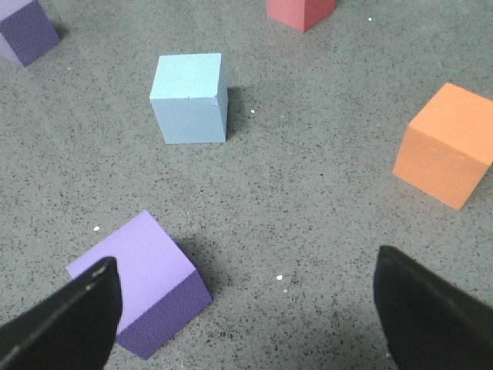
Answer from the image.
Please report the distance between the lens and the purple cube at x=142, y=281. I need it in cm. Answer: 23.4 centimeters
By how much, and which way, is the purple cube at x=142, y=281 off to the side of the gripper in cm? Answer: 6.6 centimeters left
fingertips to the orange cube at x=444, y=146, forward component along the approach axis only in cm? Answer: 16.7 centimeters
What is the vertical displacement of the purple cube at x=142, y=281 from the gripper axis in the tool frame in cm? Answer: 7.2 centimeters down
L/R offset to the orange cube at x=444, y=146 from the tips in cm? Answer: 13.9 centimeters right
